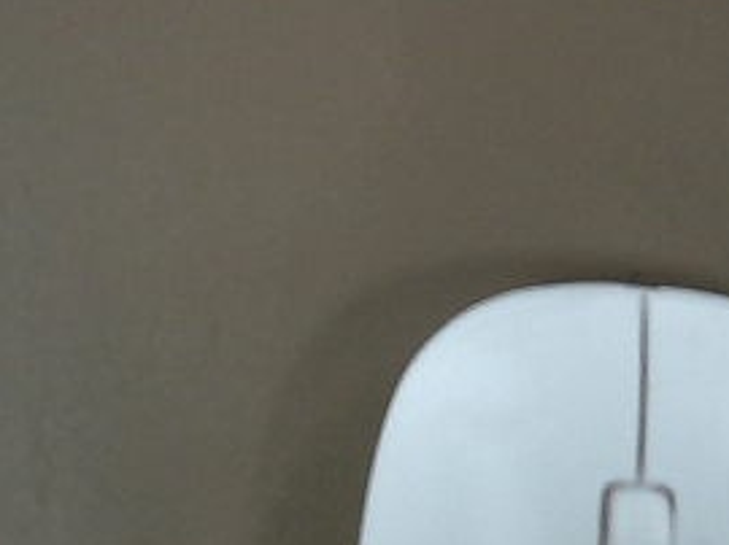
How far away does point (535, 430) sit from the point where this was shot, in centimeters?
13.2cm
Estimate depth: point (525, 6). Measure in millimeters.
143mm
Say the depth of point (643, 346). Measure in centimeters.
13.3cm
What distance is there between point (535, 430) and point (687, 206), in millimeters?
33mm
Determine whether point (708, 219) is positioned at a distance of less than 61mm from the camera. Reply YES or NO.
NO
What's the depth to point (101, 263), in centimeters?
15.0cm
